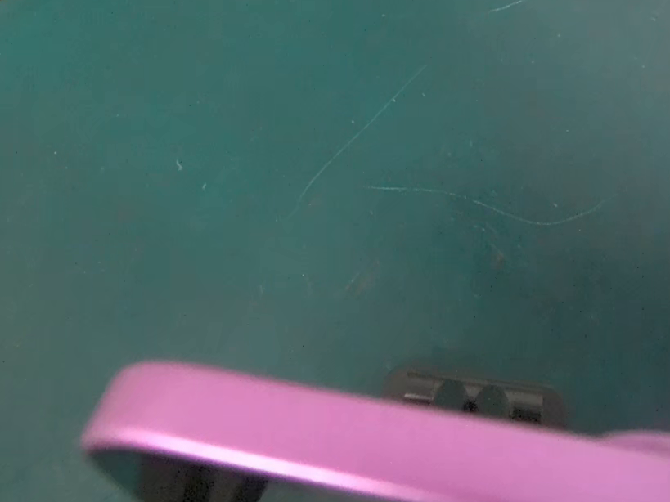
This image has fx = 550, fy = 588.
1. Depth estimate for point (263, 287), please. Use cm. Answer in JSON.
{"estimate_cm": 25.4}
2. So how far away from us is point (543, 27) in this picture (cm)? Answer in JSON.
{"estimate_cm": 25.7}
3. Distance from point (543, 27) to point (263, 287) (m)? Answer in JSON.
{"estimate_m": 0.181}
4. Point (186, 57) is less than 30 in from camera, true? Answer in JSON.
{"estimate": true}
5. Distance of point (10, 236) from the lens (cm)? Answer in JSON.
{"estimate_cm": 29.2}
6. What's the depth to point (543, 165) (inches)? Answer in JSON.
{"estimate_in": 9.4}
